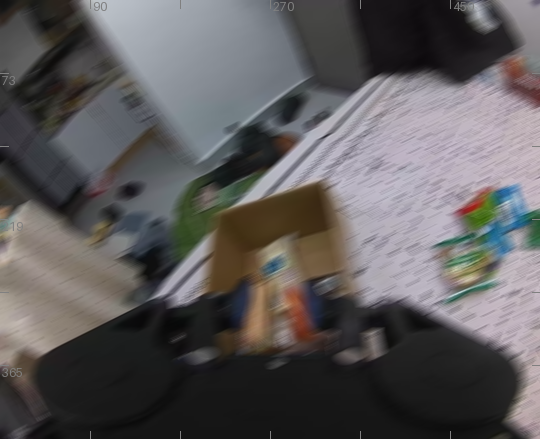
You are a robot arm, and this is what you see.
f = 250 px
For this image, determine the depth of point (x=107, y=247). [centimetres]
around 136 centimetres
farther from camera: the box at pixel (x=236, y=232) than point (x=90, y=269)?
no
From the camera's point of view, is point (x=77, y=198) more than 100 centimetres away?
yes
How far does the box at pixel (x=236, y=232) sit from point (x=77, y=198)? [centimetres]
around 286 centimetres
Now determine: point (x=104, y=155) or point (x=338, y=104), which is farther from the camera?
point (x=104, y=155)
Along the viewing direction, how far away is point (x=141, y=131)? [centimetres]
around 203 centimetres
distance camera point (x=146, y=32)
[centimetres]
around 78 centimetres
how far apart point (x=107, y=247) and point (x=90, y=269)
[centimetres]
around 93 centimetres
